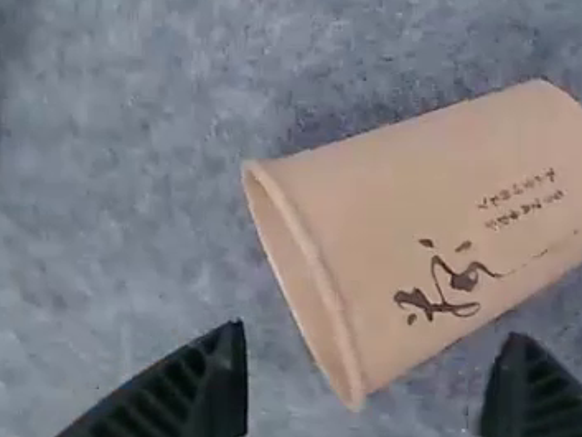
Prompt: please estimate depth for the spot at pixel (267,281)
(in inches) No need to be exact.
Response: 10 in

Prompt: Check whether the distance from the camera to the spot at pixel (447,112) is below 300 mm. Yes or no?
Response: yes

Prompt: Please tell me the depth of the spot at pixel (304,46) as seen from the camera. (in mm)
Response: 257 mm

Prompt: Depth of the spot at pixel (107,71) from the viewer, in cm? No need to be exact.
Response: 26 cm

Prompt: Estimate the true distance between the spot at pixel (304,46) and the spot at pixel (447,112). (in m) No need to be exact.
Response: 0.07 m

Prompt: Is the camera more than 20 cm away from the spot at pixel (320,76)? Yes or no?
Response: yes

